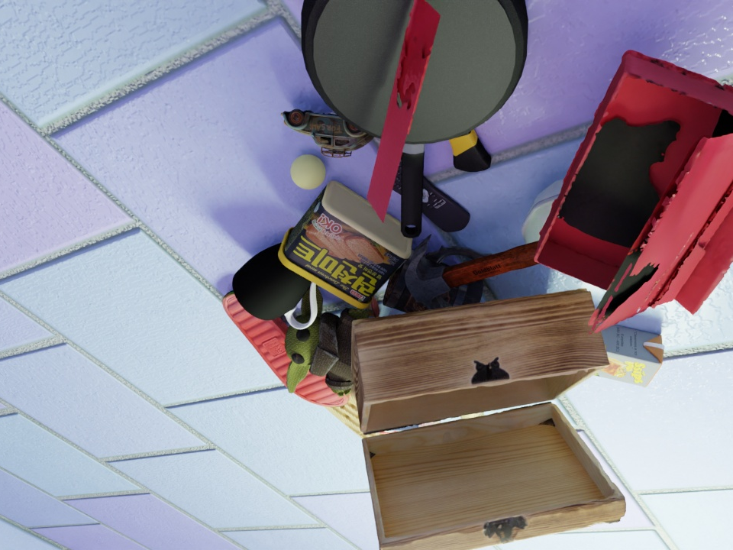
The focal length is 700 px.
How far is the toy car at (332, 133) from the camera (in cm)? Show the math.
Endpoints: (284, 111), (353, 151)
Actual span ≈ 8.5 cm
Apparent span = √((353 − 284)² + (151 − 111)²) = 80 px
Depth = focal length × actual span ÷ apparent span = 700 × 8.5 ÷ 80 = 74.4 cm
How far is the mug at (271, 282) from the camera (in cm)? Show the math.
Endpoints: (242, 307), (289, 269)
Actual span ≈ 8.0 cm
Apparent span = √((289 − 242)² + (307 − 269)²) = 60 px
Depth = focal length × actual span ÷ apparent span = 700 × 8.0 ÷ 60 = 93.3 cm
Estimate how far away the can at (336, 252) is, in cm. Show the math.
Endpoints: (301, 218), (391, 274)
Actual span ≈ 13.0 cm
Apparent span = √((391 − 301)² + (274 − 218)²) = 106 px
Depth = focal length × actual span ÷ apparent span = 700 × 13.0 ÷ 106 = 85.8 cm
